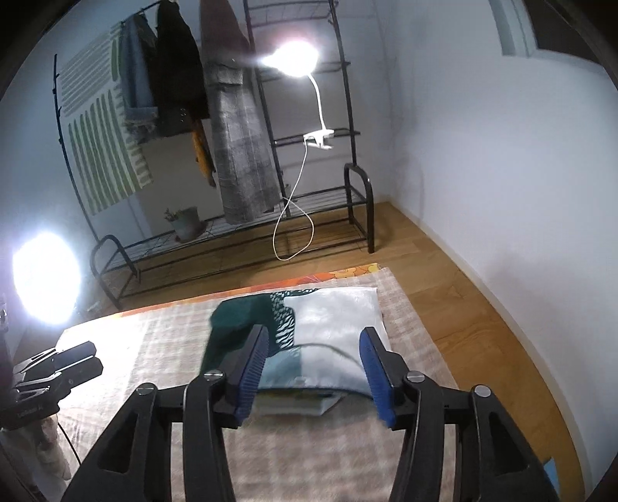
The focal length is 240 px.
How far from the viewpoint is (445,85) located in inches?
25.13

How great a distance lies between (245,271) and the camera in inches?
45.49

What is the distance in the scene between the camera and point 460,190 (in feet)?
2.69

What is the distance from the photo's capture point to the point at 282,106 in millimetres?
1085

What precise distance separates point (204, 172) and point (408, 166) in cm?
107.3

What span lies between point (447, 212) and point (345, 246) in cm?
54.7

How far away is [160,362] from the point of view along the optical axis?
1.272 ft

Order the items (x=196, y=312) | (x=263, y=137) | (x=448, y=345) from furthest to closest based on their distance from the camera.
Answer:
(x=263, y=137) → (x=448, y=345) → (x=196, y=312)

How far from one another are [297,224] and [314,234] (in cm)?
16.8

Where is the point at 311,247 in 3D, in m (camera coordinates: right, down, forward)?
(0.000, -0.107, 1.236)

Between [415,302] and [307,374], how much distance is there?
2.173 feet

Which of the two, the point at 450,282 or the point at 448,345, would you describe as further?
the point at 450,282

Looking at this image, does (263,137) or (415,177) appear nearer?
(263,137)

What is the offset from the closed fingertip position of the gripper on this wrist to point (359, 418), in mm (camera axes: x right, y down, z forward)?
(68, 177, 155)

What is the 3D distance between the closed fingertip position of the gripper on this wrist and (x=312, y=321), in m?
0.28

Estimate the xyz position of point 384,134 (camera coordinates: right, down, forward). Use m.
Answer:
(0.457, -0.830, 1.264)

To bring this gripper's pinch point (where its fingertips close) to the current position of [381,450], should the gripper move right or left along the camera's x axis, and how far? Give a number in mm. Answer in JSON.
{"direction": "right", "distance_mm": 93}

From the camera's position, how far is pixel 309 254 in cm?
119.7

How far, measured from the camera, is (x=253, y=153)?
30.34 inches

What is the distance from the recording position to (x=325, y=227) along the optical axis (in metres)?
1.37

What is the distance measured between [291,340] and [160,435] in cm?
32.5

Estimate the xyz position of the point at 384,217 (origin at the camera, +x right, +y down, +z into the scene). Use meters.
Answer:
(0.450, -0.304, 1.382)

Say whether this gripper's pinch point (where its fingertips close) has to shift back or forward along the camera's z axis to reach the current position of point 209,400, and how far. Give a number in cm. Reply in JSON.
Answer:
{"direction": "back", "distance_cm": 6.7}

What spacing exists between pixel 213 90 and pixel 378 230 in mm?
1069

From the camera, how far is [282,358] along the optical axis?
34.4cm

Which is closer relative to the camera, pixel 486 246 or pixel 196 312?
pixel 196 312

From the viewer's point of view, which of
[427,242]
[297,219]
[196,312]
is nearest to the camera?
[196,312]
